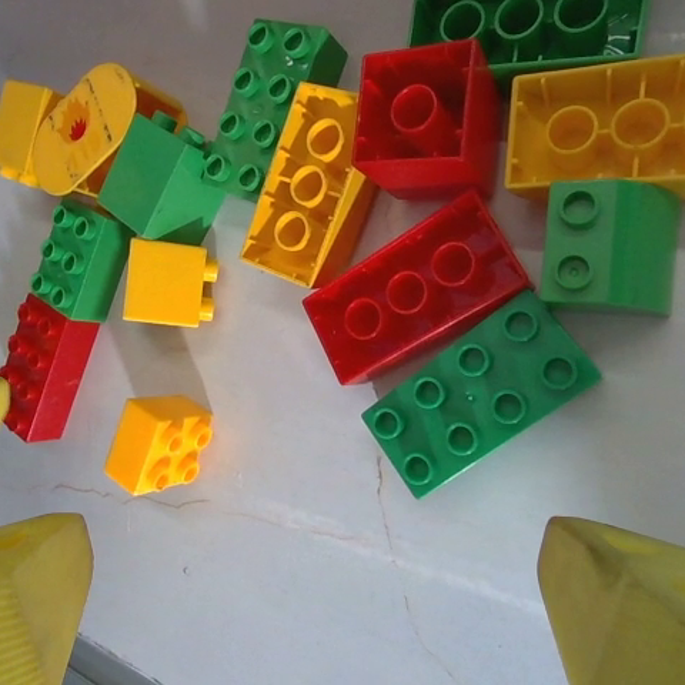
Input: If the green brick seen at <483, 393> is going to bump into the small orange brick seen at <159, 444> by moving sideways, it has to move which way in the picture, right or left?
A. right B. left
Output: B
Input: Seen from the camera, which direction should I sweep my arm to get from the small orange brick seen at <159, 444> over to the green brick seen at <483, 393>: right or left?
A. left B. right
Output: B
